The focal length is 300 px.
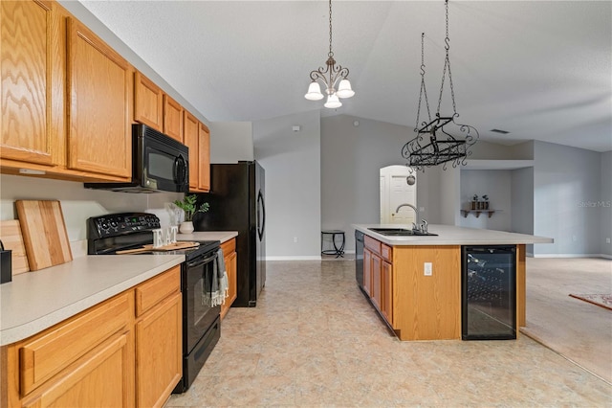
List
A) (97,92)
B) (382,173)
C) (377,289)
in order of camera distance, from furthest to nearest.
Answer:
(382,173) → (377,289) → (97,92)

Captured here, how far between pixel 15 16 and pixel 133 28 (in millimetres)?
1773

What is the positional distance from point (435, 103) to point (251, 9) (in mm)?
4156

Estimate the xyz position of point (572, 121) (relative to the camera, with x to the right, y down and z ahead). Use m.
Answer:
(4.77, -1.48, 5.46)

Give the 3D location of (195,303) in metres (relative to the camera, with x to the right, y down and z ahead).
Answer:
(-0.77, 0.69, 2.12)

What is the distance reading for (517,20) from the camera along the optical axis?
3.07 m

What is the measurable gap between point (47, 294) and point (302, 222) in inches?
220

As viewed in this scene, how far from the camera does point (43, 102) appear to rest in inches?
49.1

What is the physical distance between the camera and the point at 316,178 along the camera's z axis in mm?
6629

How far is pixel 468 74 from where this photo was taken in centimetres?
433

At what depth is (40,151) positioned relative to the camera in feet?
4.05

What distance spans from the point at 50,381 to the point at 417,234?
9.80 feet

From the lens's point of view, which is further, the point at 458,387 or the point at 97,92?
the point at 458,387

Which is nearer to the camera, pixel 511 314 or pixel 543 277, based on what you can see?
pixel 511 314

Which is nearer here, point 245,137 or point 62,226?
point 62,226

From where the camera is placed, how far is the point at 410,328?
8.78 ft

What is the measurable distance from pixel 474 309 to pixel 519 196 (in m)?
5.96

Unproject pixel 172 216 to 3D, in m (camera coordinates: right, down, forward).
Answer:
(-1.46, 0.14, 3.34)

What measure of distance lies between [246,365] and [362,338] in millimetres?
1060

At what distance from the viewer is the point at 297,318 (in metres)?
3.26

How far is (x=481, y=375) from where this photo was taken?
6.94 feet

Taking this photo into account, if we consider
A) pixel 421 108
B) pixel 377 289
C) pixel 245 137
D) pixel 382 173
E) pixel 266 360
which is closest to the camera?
pixel 266 360

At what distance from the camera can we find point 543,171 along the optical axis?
22.3 feet
